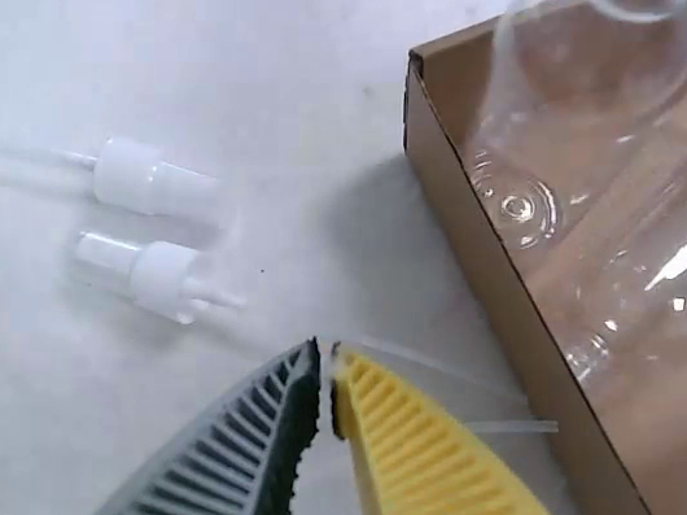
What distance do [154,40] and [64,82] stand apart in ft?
0.149

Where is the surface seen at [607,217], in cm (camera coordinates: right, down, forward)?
(9.7, -1.5, 21.4)

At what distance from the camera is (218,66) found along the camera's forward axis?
0.839 feet

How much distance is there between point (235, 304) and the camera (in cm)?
21.4

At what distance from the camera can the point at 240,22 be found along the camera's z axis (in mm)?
264

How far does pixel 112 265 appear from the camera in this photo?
225 millimetres

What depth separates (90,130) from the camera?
0.259 metres

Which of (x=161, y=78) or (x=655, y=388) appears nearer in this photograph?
(x=655, y=388)

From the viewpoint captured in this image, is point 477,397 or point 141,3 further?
point 141,3

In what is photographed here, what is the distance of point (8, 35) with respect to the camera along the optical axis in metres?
0.288

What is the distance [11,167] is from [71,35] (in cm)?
7.2

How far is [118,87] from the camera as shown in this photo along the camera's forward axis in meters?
0.264

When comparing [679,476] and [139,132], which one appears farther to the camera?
[139,132]

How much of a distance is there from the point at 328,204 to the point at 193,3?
0.420ft

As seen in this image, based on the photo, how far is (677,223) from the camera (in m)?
0.210

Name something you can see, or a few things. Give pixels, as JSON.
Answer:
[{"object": "box", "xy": [465, 218]}]

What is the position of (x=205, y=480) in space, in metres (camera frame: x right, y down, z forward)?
(-0.022, 0.036, 0.095)

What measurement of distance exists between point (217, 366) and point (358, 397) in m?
0.094
